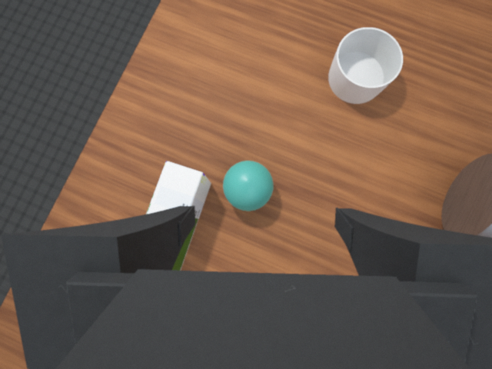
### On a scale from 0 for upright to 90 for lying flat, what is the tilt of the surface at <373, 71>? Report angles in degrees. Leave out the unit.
90

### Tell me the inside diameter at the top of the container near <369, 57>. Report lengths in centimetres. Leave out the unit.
5

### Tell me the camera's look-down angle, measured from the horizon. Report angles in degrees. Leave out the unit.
81

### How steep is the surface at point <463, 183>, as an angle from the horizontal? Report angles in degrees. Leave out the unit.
90

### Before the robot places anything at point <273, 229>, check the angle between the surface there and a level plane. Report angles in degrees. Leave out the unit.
0

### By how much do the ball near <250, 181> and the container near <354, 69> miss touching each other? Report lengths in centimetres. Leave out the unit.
9

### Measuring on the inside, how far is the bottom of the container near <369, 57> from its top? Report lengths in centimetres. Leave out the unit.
3

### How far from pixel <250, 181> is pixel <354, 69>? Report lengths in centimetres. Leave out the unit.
15

